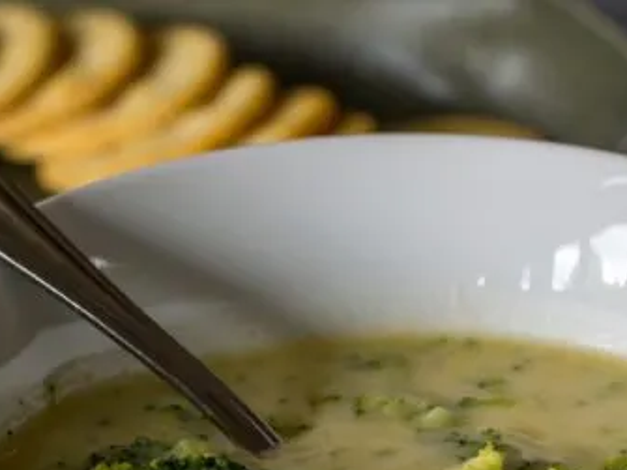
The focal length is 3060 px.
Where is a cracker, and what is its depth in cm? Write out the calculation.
Position in the image: (176, 135)
Edges: (47, 188), (276, 90)
Size in pixels = sqrt((276 - 47)^2 + (188 - 90)^2) = 249 px
Actual size ≈ 5.4 cm
Depth = focal length * actual size / size in pixels = 3060 * 5.4 / 249 = 66.4 cm
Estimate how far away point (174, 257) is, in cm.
50.5
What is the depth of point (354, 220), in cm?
51.2
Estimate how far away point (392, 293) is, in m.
0.518
